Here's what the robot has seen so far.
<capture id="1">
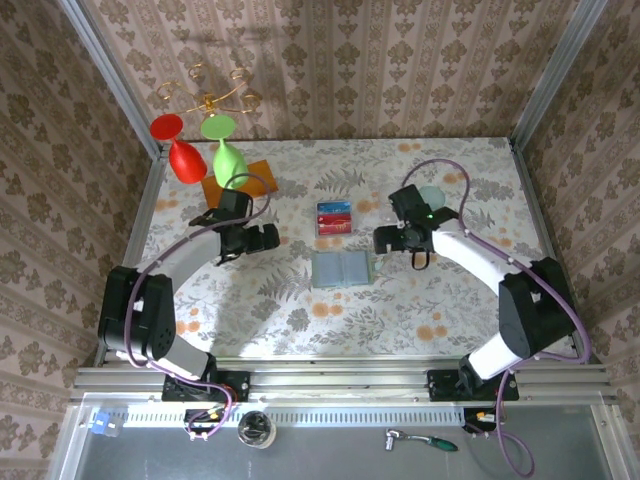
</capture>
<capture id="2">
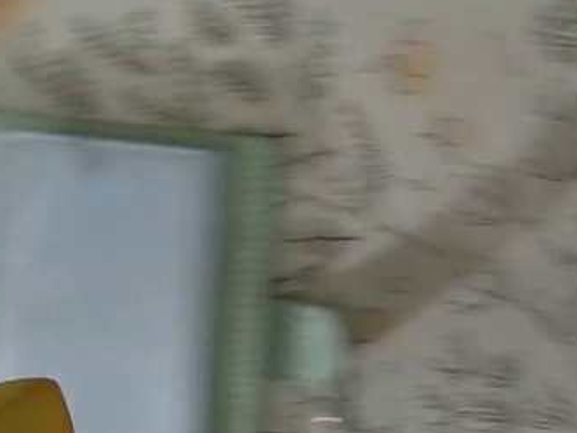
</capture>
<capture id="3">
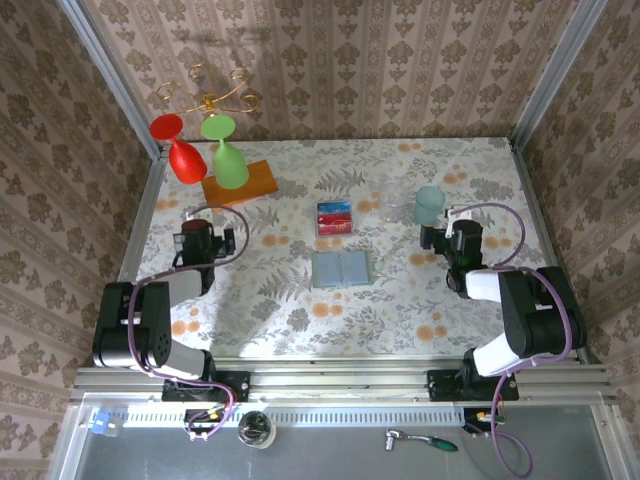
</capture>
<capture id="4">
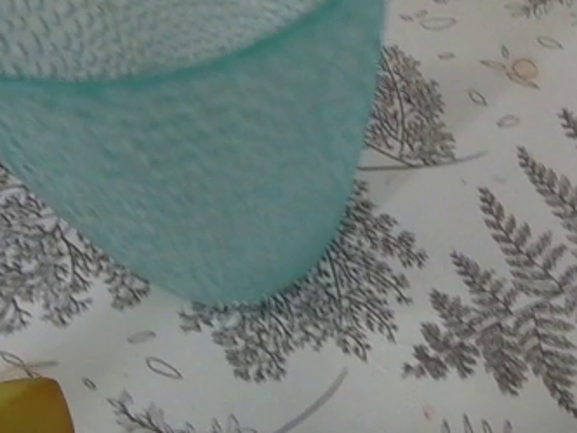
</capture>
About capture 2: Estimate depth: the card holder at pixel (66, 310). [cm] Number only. 19.6
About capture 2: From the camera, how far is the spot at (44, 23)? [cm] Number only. 18.8
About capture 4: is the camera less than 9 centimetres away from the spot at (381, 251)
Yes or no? No
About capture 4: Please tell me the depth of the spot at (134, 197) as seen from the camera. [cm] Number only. 10.8
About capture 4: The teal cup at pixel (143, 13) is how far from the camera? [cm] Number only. 15.5
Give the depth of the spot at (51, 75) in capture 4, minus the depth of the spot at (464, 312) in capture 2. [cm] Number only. -2.5
